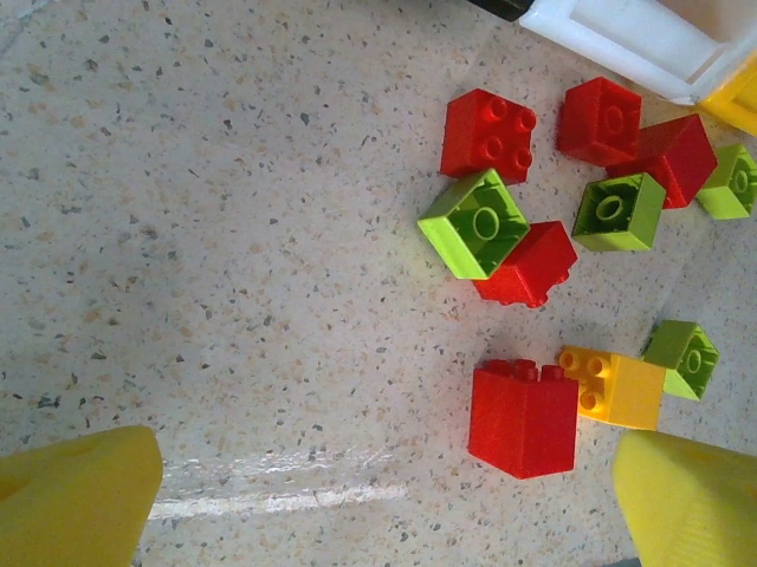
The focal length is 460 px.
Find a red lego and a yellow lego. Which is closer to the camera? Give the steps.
Red lego: pixel (487, 129), depth ≈ 18.2 cm
Yellow lego: pixel (619, 386), depth ≈ 20.7 cm
Comparison: 18.2 < 20.7
Closer to the camera: red lego
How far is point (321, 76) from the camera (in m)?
0.170
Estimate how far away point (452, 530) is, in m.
0.203
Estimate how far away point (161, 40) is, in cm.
14.5
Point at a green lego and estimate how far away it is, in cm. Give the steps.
Position in the image: (474, 225)
Edge pixels: (439, 254), (512, 200)
Apparent size = √((512 - 439)² + (254 - 200)²) = 91 px
Actual size ≈ 3.7 cm
Depth = focal length × actual size / apparent size = 460 × 3.7 / 91 = 18.7 cm
